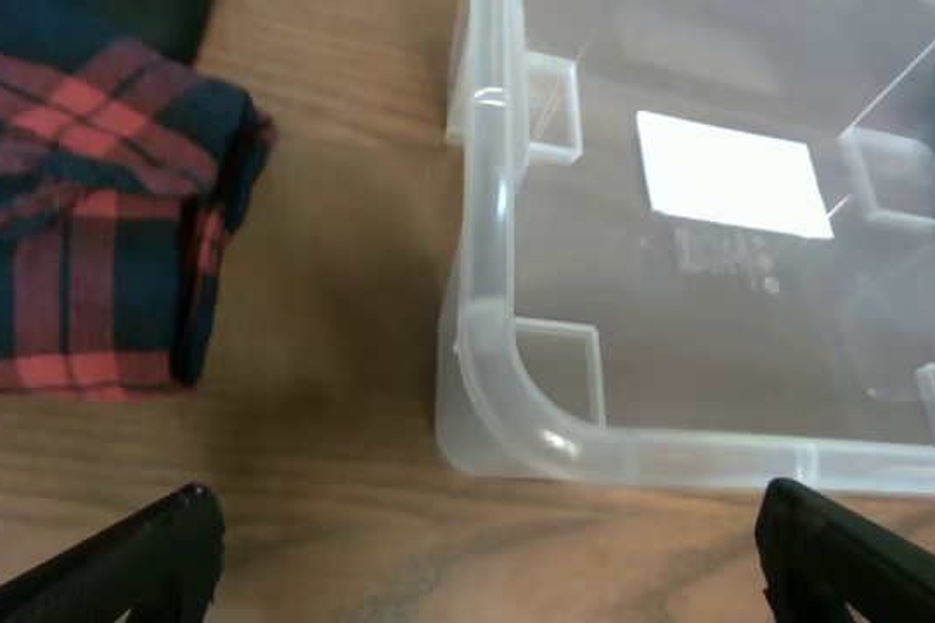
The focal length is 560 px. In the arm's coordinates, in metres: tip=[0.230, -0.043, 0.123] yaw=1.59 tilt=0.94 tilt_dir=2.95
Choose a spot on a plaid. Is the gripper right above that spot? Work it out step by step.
Plaid: pixel (96, 147)
Going straight down, the gripper lands at: (377, 550)
Gap right in the picture ≈ -0.115 m
Gap up in the picture ≈ 0.124 m
Picture right, in the arm's axes = (cos(yaw), sin(yaw)) = (cos(1.59), sin(1.59)) = (-0.019, 1.000)
Picture up, in the arm's axes = (-sin(yaw), cos(yaw)) = (-1.000, -0.019)
Move = gap right × picture right + gap up × picture up = -0.115 × (-0.019, 1.000) + 0.124 × (-1.000, -0.019) = (-0.122, -0.117) m
Goal = tip + move = (0.230, -0.043) + (-0.122, -0.117) = (0.108, -0.160) m
Length of the move = √((-0.122)² + (-0.117)²) = 0.169 m
Lined up (within 0.02 m)? 0.169 ≥ 0.02, so no
